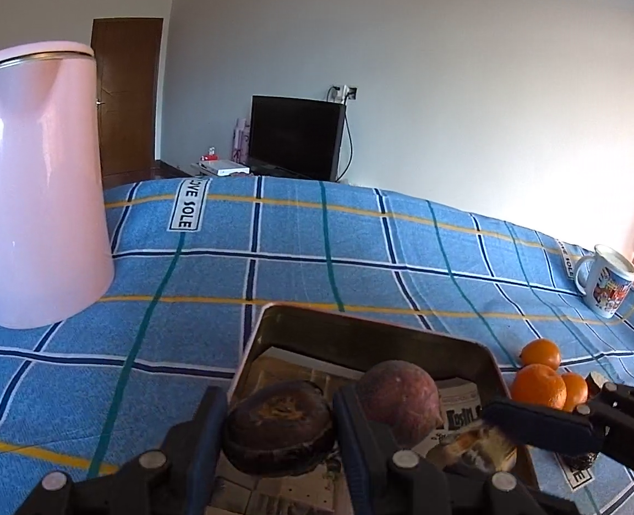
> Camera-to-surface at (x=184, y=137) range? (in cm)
325.6 centimeters
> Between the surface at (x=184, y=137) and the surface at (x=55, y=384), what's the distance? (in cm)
361.5 centimeters
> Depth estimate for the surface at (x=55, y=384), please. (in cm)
14.8 centimeters
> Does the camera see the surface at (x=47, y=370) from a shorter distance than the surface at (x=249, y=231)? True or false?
True
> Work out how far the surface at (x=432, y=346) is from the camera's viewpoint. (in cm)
19.9 centimeters
